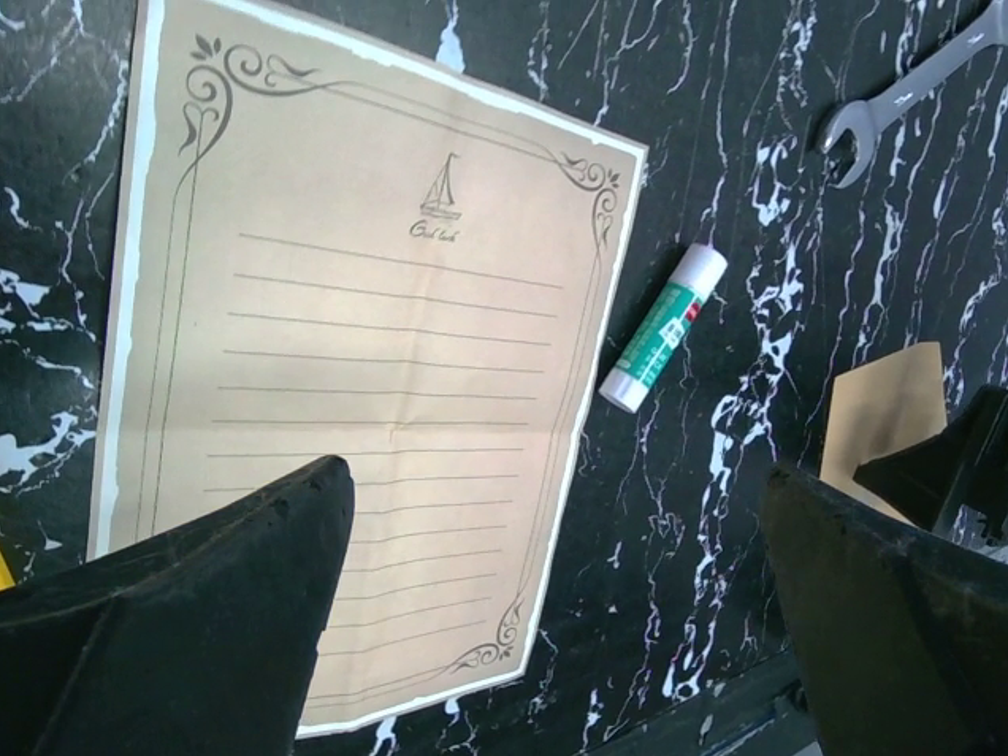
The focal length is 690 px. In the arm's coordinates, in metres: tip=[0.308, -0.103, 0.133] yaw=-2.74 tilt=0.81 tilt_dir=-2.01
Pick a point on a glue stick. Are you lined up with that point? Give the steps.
Glue stick: at (663, 330)
Spot straight below the gripper: (348, 339)
Error right in the image ≈ 0.136 m
Error up in the image ≈ -0.018 m
Image right, in the arm's axes = (cos(yaw), sin(yaw)) = (cos(-2.74), sin(-2.74)) = (-0.920, -0.391)
Image up, in the arm's axes = (-sin(yaw), cos(yaw)) = (0.391, -0.920)
Move = error right × image right + error up × image up = 0.136 × (-0.920, -0.391) + (-0.018) × (0.391, -0.920) = (-0.132, -0.037) m
Target = tip + move = (0.308, -0.103) + (-0.132, -0.037) = (0.176, -0.140) m
Distance to move = √((-0.132)² + (-0.037)²) = 0.137 m
Lined up (within 0.02 m)? 0.137 ≥ 0.02, so no
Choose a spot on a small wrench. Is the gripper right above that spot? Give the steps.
Small wrench: at (864, 116)
Spot straight below the gripper: (348, 339)
Error right in the image ≈ 0.286 m
Error up in the image ≈ 0.074 m
Image right, in the arm's axes = (cos(yaw), sin(yaw)) = (cos(-2.74), sin(-2.74)) = (-0.920, -0.391)
Image up, in the arm's axes = (-sin(yaw), cos(yaw)) = (0.391, -0.920)
Move = error right × image right + error up × image up = 0.286 × (-0.920, -0.391) + 0.074 × (0.391, -0.920) = (-0.234, -0.180) m
Target = tip + move = (0.308, -0.103) + (-0.234, -0.180) = (0.074, -0.283) m
Distance to move = √((-0.234)² + (-0.180)²) = 0.295 m
Lined up (within 0.02 m)? 0.295 ≥ 0.02, so no
